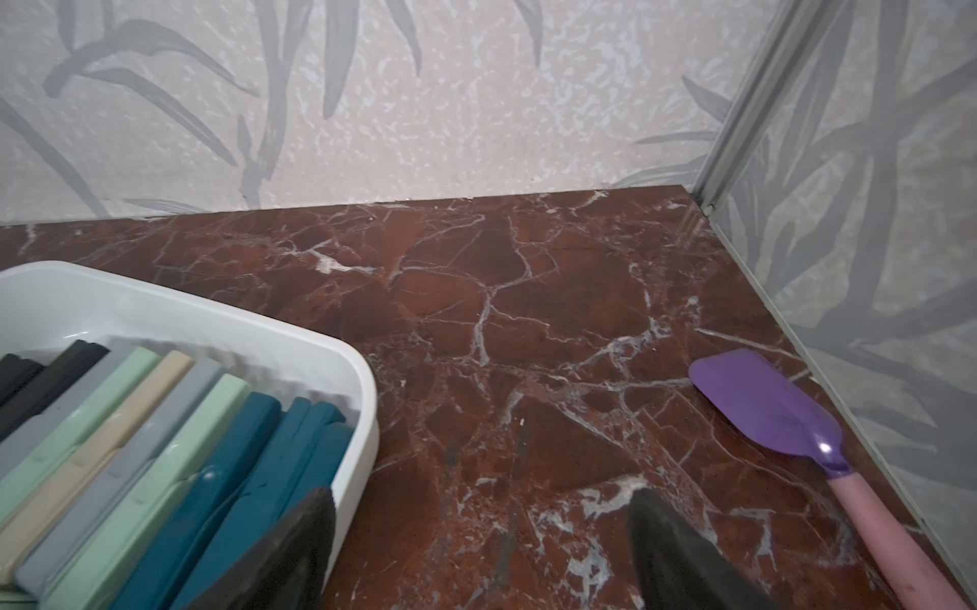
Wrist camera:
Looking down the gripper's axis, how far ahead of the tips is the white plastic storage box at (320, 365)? The white plastic storage box is 14.1 centimeters ahead.
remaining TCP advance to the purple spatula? Roughly 12.8 centimeters ahead of the tips.
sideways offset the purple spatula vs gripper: From here, 21.3 centimeters to the right.
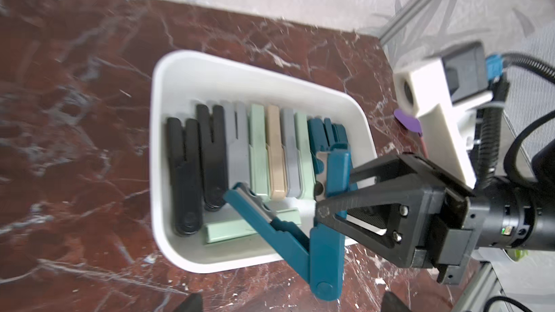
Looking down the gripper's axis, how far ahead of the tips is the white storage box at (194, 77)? The white storage box is 27.6 centimeters ahead.
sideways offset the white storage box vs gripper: From here, 13.3 centimeters to the left.
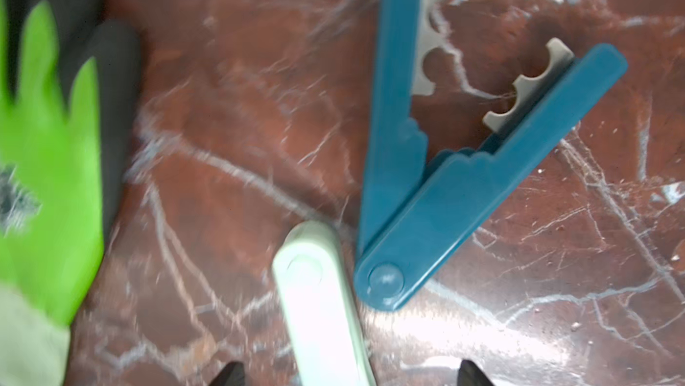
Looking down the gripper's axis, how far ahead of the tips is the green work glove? The green work glove is 9.0 centimeters ahead.
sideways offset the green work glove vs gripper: From here, 14.0 centimeters to the left.
